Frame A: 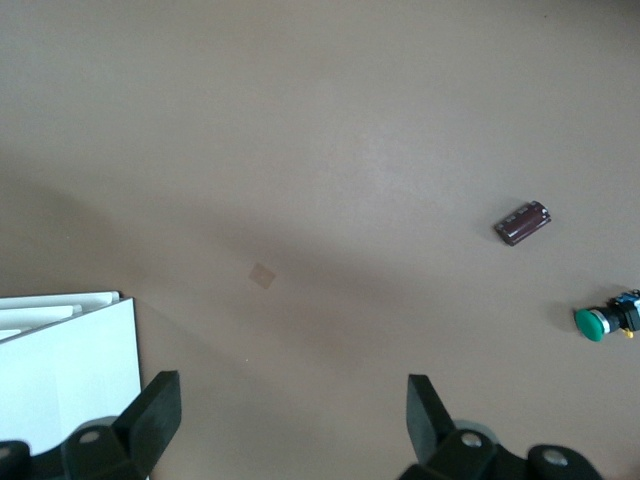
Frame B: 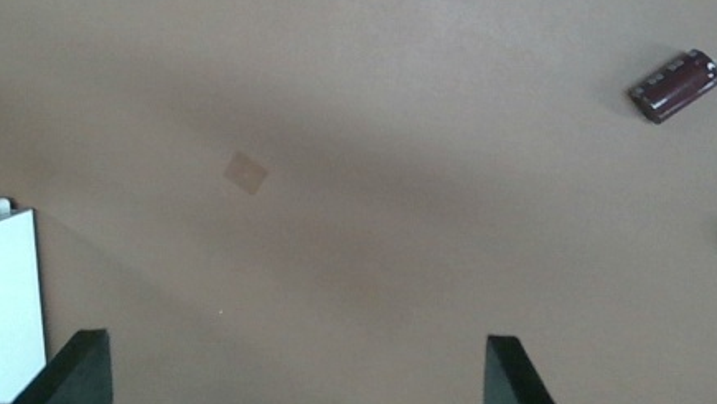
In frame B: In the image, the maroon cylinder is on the right.
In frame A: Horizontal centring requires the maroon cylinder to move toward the left.
